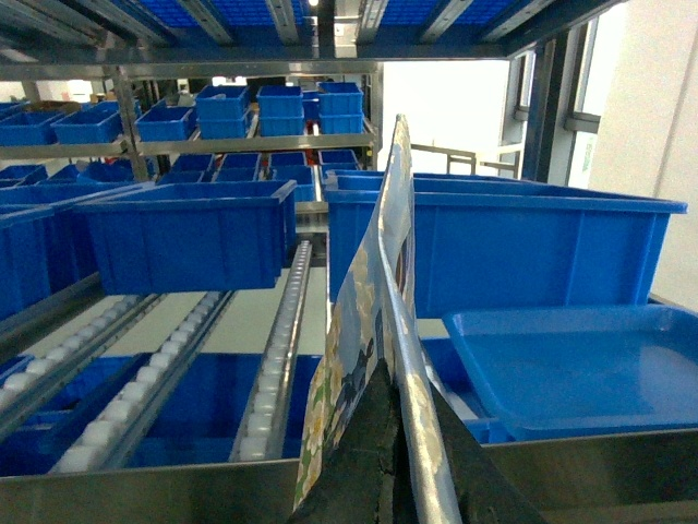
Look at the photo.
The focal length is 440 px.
Could you tell me how far apart the surface at (x=453, y=215) and the surface at (x=498, y=312) really are?
[A] 0.094 metres
[B] 0.137 metres
[C] 0.198 metres
Answer: [B] 0.137 metres
Which of the surface at (x=69, y=58) and the surface at (x=363, y=452) is at the greater distance from the camera?
[A] the surface at (x=363, y=452)
[B] the surface at (x=69, y=58)
Answer: [B] the surface at (x=69, y=58)
Is the camera closer to the surface at (x=545, y=248) than to the surface at (x=434, y=40)?
[A] Yes
[B] No
Answer: [A] Yes
Next: the surface at (x=498, y=312) or the surface at (x=534, y=55), which is closer to the camera?
[A] the surface at (x=498, y=312)
[B] the surface at (x=534, y=55)
Answer: [A] the surface at (x=498, y=312)
Find the depth of the surface at (x=453, y=215).
[A] 0.886 metres
[B] 0.514 metres
Answer: [B] 0.514 metres
